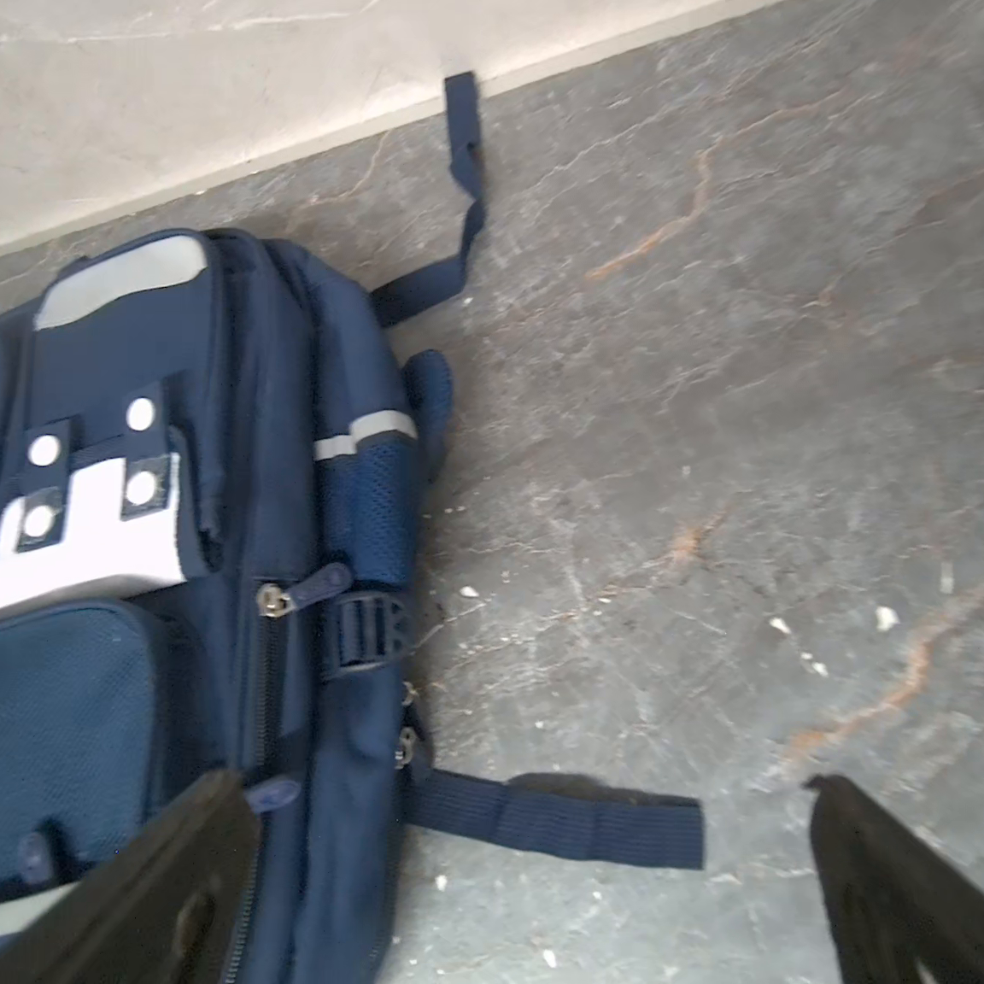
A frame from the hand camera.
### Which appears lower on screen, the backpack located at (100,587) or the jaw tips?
the jaw tips

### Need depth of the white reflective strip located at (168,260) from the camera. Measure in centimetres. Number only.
30.3

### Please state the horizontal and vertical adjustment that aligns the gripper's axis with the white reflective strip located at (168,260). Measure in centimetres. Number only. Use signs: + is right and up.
(-19.9, +4.6)

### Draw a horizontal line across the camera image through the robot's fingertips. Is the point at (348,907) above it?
no

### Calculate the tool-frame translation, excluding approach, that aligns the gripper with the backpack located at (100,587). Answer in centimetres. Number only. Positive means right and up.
(-18.8, -6.1)

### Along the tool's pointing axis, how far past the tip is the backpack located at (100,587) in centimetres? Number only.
13.3

